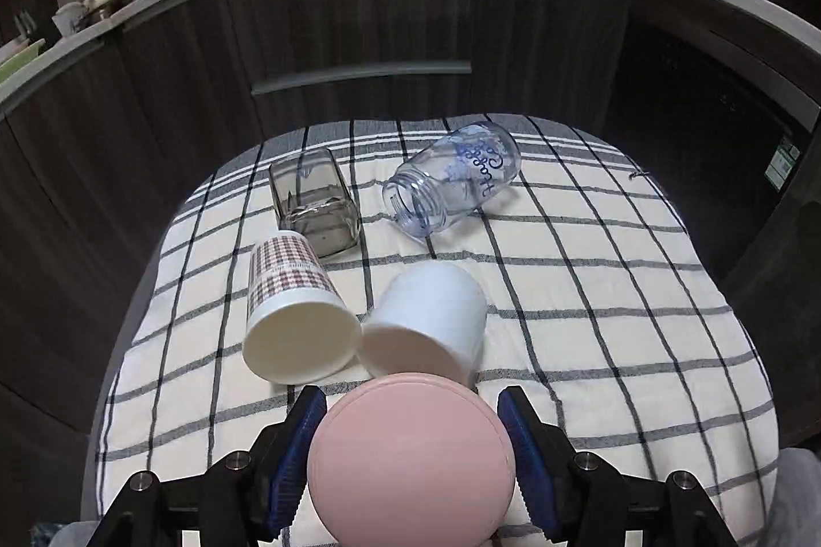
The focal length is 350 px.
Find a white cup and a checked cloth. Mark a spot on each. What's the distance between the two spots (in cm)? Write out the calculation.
White cup: pixel (433, 310), depth ~ 18.5 cm
Checked cloth: pixel (587, 316), depth ~ 25.3 cm
Difference across the image ~ 12.8 cm
Depth difference = 25.3 - 18.5 = 6.8 cm
Straight-line distance = sqrt(difference across the image**2 + depth difference**2) = sqrt(12.8**2 + 6.8**2) = 14.5 cm
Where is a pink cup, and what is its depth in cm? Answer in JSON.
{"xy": [410, 468], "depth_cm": 8.4}
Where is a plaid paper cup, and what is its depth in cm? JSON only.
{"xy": [292, 304], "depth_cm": 18.0}
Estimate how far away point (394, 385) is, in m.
0.098
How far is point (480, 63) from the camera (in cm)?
75.3
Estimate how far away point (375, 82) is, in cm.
79.8
